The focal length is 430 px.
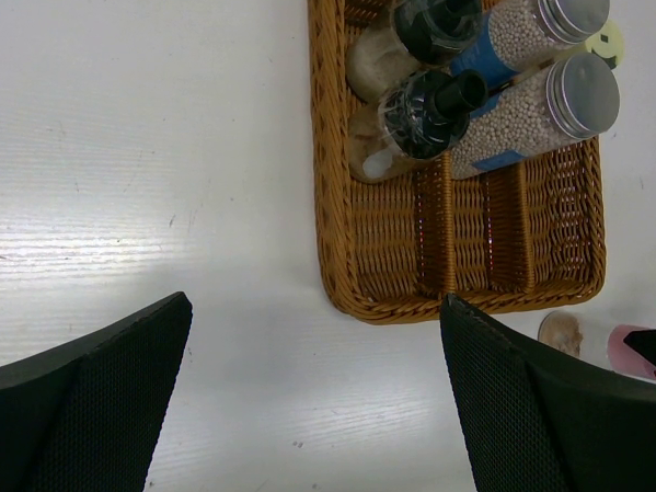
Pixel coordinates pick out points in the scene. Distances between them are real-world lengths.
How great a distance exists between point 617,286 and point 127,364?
0.585 metres

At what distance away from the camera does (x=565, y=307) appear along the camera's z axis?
1.603 feet

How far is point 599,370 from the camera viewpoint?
0.080 metres

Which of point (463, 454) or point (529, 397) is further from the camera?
point (463, 454)

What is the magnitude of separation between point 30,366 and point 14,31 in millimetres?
321

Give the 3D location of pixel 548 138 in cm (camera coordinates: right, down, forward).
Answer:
(16.0, -7.8, 31.1)

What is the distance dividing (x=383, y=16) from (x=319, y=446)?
0.351 m

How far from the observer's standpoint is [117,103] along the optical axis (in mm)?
322

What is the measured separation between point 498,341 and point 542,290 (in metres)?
0.350

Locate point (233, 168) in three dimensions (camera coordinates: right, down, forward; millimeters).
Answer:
(-77, -64, 353)

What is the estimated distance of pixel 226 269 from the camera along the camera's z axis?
34.6 centimetres

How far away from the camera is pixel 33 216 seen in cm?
29.8

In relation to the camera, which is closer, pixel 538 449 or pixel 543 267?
pixel 538 449

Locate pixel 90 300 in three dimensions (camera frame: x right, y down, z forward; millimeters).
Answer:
(-171, 39, 308)

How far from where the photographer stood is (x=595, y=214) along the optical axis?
0.427 metres

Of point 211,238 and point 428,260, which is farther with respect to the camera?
point 428,260

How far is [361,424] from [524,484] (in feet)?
1.059

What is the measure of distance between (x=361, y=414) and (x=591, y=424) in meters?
0.348

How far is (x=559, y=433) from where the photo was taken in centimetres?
6.9

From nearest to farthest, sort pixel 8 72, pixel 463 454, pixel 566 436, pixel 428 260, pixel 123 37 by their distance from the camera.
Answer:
pixel 566 436, pixel 8 72, pixel 123 37, pixel 428 260, pixel 463 454

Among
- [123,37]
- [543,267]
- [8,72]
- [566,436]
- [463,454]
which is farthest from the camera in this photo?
[543,267]

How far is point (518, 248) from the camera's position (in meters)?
0.398

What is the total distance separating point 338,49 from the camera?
1.087ft
